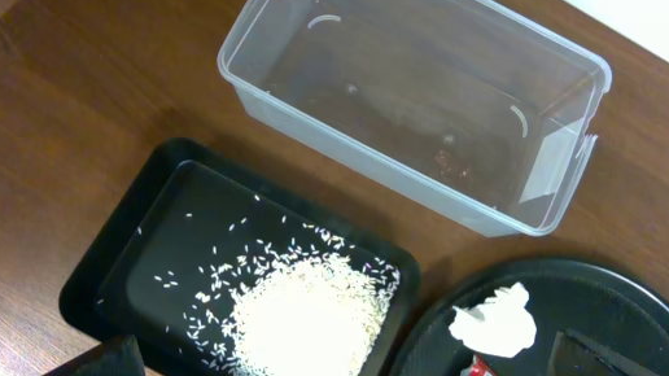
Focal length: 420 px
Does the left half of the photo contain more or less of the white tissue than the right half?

Less.

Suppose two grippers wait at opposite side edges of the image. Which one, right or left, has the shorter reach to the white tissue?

Right.

